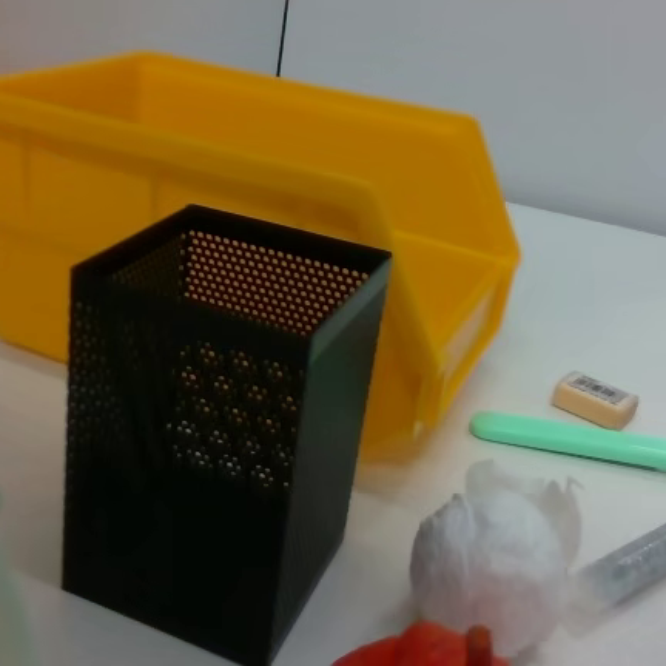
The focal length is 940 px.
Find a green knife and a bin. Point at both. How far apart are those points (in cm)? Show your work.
Green knife: at (657, 454), depth: about 39.5 cm
Bin: at (225, 327), depth: about 23.4 cm
Difference across the image: about 18.3 cm
Depth difference = 39.5 - 23.4 = 16.1 cm
Straight-line distance = sqrt(difference across the image^2 + depth difference^2) = sqrt(18.3^2 + 16.1^2) = 24.4 cm
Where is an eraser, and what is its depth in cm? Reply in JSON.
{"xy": [581, 395], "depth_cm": 42.7}
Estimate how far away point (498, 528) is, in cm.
27.5
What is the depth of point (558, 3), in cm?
70.4
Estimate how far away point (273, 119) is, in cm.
46.0
